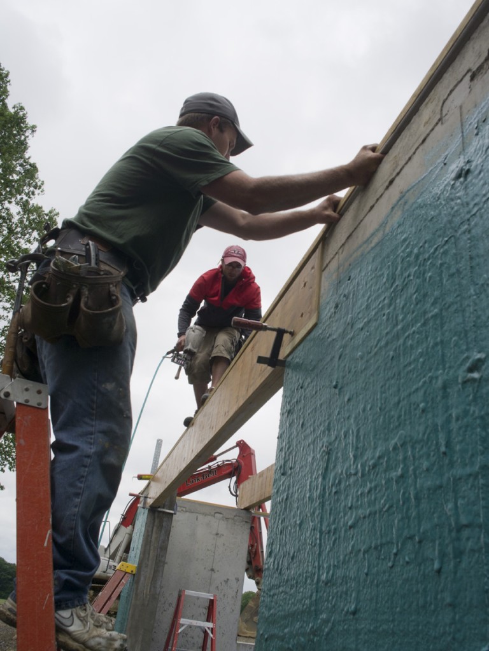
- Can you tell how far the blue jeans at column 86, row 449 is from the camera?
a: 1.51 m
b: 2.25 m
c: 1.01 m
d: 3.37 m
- b
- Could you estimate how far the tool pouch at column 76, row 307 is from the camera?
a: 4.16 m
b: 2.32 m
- b
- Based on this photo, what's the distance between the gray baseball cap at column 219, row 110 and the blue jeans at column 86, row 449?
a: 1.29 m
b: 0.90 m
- a
